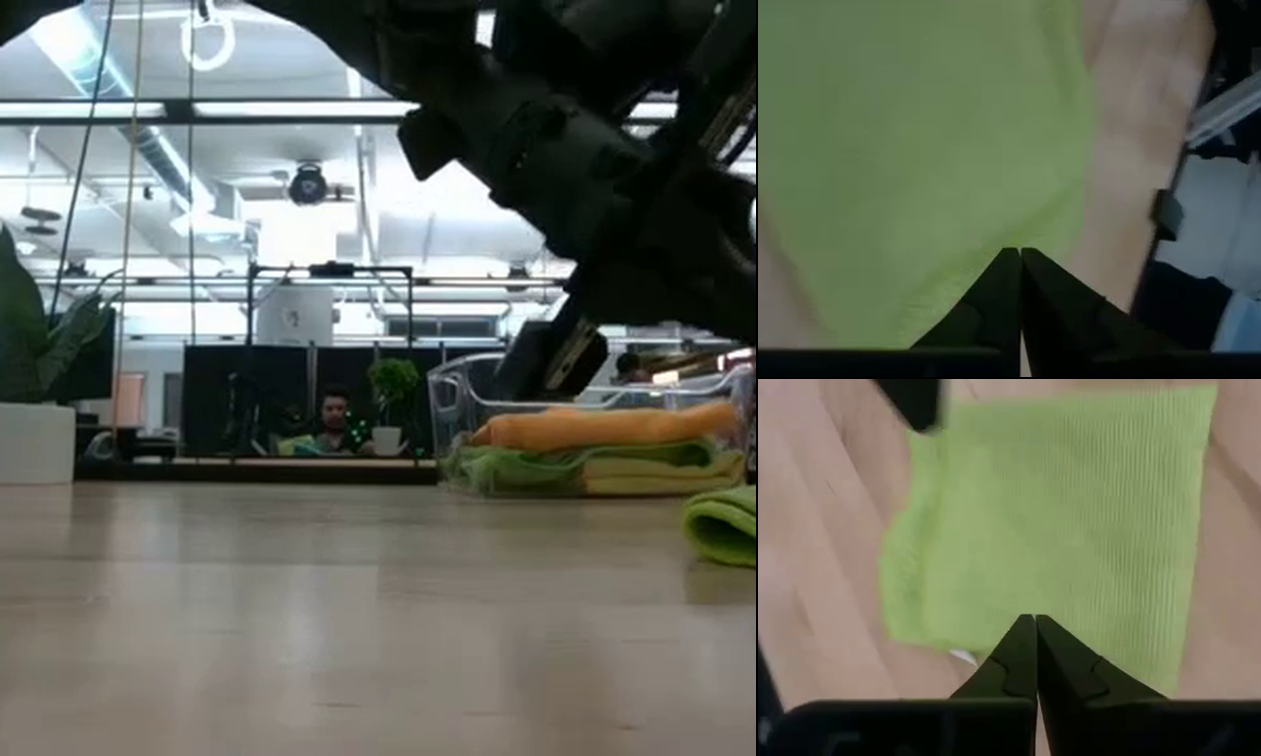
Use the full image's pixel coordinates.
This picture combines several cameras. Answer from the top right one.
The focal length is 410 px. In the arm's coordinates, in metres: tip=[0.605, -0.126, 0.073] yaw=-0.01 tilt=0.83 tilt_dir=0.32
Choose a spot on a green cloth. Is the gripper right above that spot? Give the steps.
Green cloth: at (893, 129)
Where the gripper would land: (879, 233)
Gap right in the picture ≈ 0.005 m
Gap up in the picture ≈ 0.039 m
Picture right, in the arm's axes = (cos(yaw), sin(yaw)) = (cos(-0.01), sin(-0.01)) = (1.000, -0.010)
Picture up, in the arm's axes = (-sin(yaw), cos(yaw)) = (0.010, 1.000)
Move = gap right * picture right + gap up * picture up = 0.005 * (1.000, -0.010) + 0.039 * (0.010, 1.000) = (0.005, 0.039) m
Goal = tip + move = (0.605, -0.126) + (0.005, 0.039) = (0.610, -0.087) m
Distance to move = sqrt(0.005^2 + 0.039^2) = 0.039 m
Lined up (within 0.02 m)? 0.039 >= 0.02, so no
